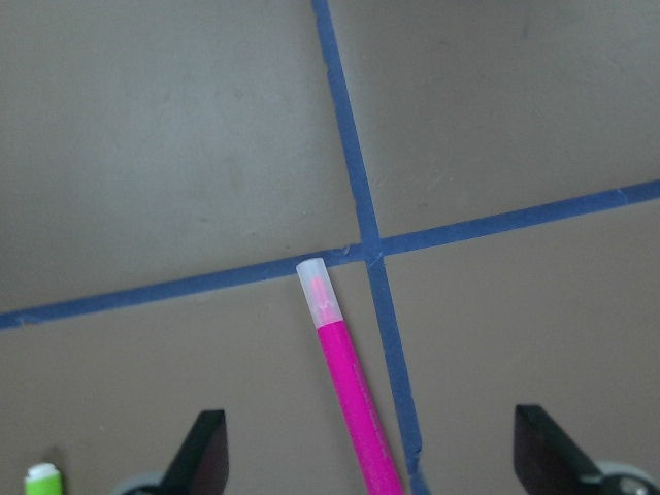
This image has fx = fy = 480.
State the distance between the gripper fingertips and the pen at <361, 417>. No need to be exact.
Around 0.08 m, I'd say.
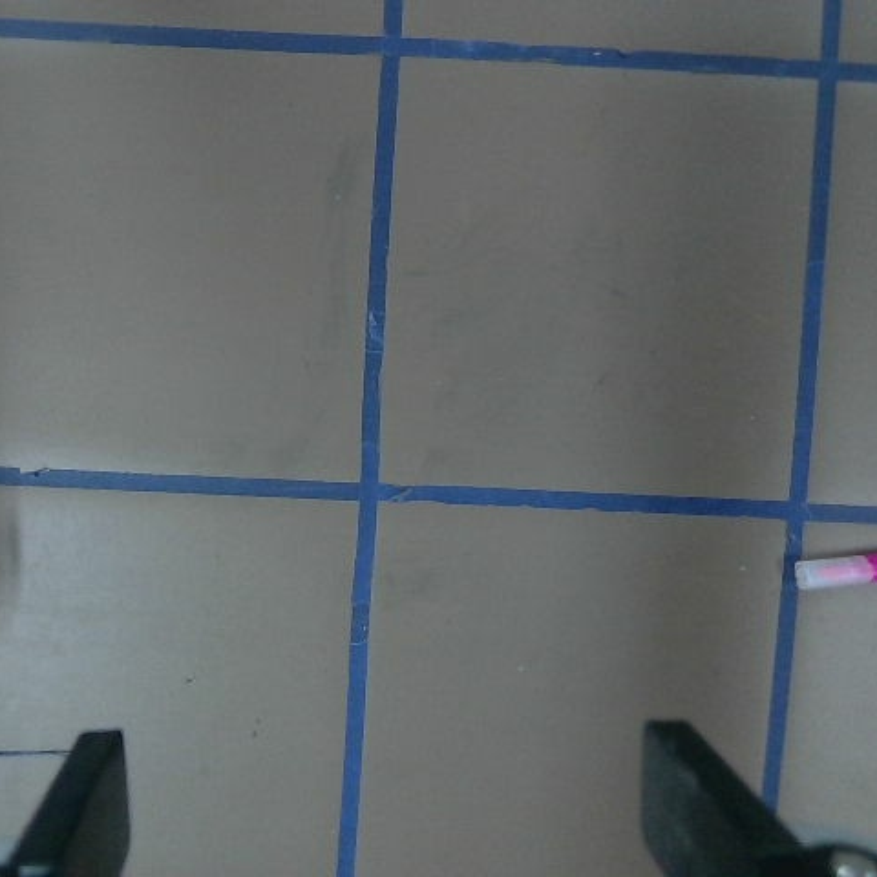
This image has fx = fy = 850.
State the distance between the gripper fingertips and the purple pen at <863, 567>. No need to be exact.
Around 0.42 m, I'd say.
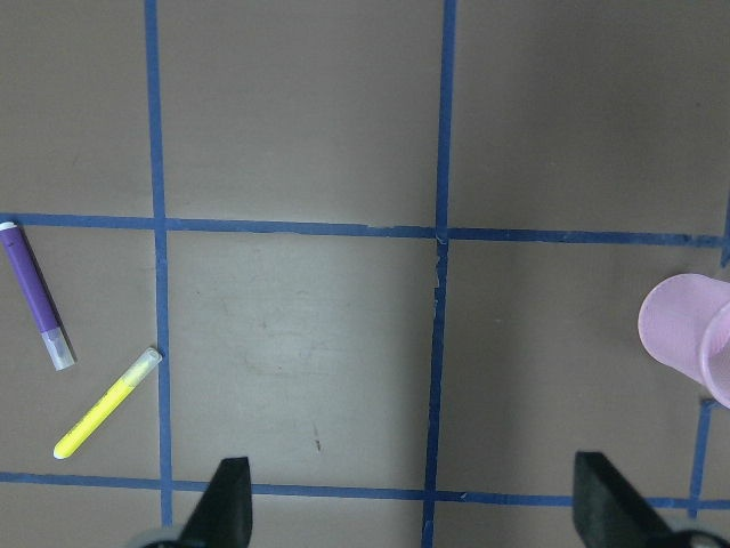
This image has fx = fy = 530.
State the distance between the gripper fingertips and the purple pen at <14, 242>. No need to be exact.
Around 0.43 m, I'd say.
